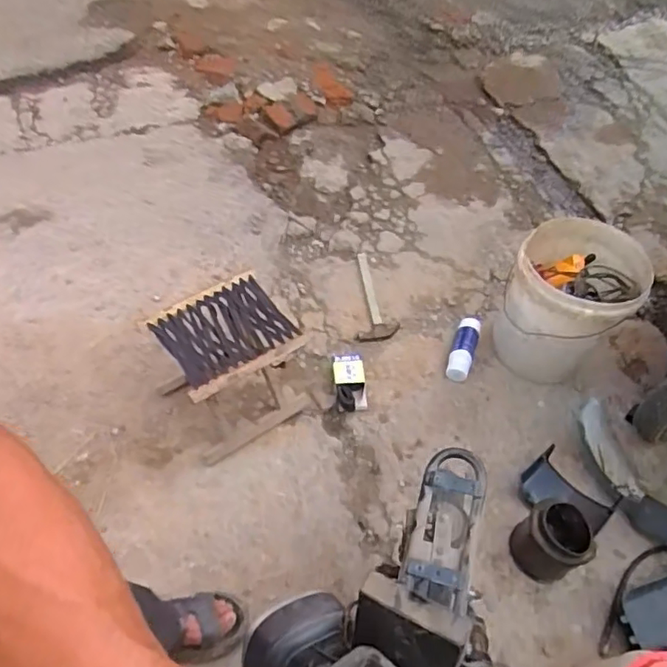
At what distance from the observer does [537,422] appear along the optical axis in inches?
59.53

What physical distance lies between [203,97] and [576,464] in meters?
2.040

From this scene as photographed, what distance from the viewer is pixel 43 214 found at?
1.999 metres

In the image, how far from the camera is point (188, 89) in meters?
2.589

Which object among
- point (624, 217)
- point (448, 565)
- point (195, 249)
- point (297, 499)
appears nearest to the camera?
point (448, 565)

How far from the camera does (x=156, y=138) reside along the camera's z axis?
232.7 cm

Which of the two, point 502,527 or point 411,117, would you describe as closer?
point 502,527

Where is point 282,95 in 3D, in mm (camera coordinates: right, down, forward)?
(-207, -960, 2385)

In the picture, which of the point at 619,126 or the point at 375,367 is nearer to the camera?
the point at 375,367

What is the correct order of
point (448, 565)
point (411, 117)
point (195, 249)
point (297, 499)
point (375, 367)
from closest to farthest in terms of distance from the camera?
1. point (448, 565)
2. point (297, 499)
3. point (375, 367)
4. point (195, 249)
5. point (411, 117)

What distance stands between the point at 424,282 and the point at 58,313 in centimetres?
108.9

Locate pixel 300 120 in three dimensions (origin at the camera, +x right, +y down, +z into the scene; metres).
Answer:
(-0.129, -0.834, 2.317)

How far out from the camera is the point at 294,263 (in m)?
1.836

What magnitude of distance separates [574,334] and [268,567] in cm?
87.4

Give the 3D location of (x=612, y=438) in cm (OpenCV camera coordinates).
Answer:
(72.3, 27.3, 153.6)

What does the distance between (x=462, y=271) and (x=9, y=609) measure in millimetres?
1669

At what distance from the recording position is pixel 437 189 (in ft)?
6.952

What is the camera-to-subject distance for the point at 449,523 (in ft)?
2.455

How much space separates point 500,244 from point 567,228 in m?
0.453

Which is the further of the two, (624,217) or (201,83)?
(201,83)

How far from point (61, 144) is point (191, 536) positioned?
170.3 cm

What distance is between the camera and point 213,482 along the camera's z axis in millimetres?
1359

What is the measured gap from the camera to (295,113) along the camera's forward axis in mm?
2316
